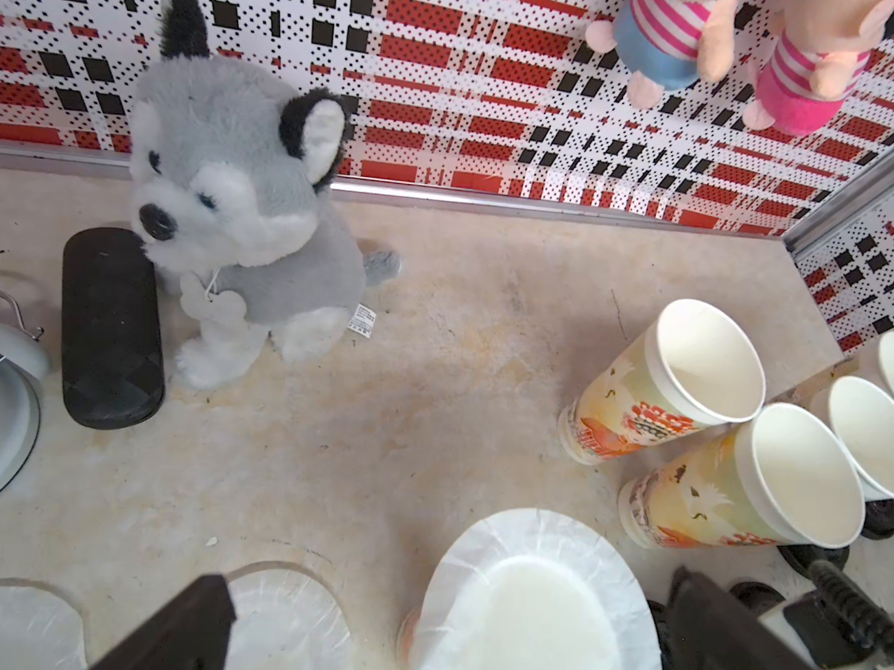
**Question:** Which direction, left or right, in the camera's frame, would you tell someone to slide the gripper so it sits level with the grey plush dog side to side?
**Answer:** left

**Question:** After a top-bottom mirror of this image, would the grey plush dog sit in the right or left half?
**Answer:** left

